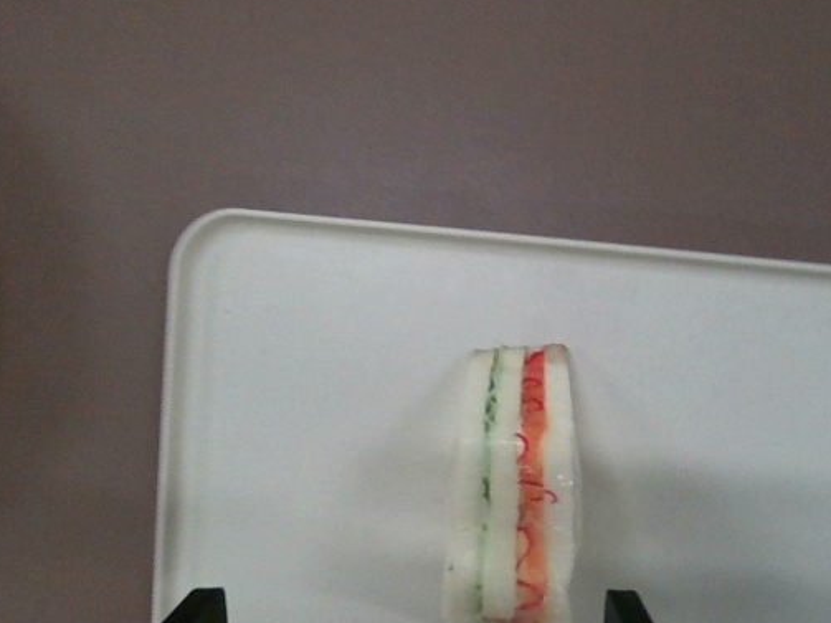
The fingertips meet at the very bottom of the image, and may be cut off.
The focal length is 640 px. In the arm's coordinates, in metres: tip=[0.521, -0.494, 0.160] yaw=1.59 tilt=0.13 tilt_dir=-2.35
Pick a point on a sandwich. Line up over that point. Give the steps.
Sandwich: pixel (509, 501)
Going straight down, the gripper lands at: (461, 500)
Error right in the picture ≈ 0.020 m
Error up in the picture ≈ 0.000 m
Picture right, in the arm's axes = (cos(yaw), sin(yaw)) = (cos(1.59), sin(1.59)) = (-0.019, 1.000)
Picture up, in the arm's axes = (-sin(yaw), cos(yaw)) = (-1.000, -0.019)
Move = error right · picture right + error up · picture up = 0.020 · (-0.019, 1.000) + 0.000 · (-1.000, -0.019) = (0.000, 0.020) m
Goal = tip + move = (0.521, -0.494) + (0.000, 0.020) = (0.521, -0.474) m
Distance to move = √(0.000² + 0.020²) = 0.02000 m
Lined up before moving (within 0.02 m)? 0.02000 ≥ 0.02, so no
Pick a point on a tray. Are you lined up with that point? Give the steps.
Tray: pixel (299, 404)
Going straight down, the gripper lands at: (461, 500)
Error right in the picture ≈ -0.088 m
Error up in the picture ≈ 0.036 m
Picture right, in the arm's axes = (cos(yaw), sin(yaw)) = (cos(1.59), sin(1.59)) = (-0.019, 1.000)
Picture up, in the arm's axes = (-sin(yaw), cos(yaw)) = (-1.000, -0.019)
Move = error right · picture right + error up · picture up = -0.088 · (-0.019, 1.000) + 0.036 · (-1.000, -0.019) = (-0.034, -0.089) m
Goal = tip + move = (0.521, -0.494) + (-0.034, -0.089) = (0.487, -0.583) m
Distance to move = √((-0.034)² + (-0.089)²) = 0.095 m
Lined up (within 0.02 m)? 0.095 ≥ 0.02, so no
